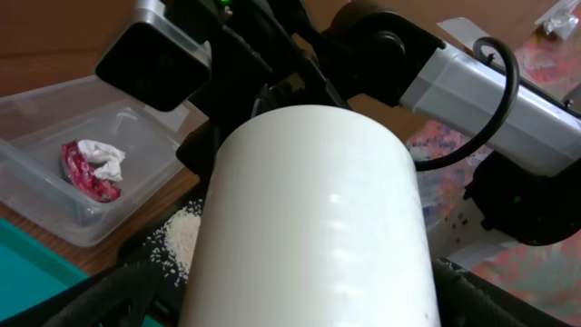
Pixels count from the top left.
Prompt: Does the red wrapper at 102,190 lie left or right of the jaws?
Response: left

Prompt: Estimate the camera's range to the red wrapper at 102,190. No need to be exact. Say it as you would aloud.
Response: seventeen inches

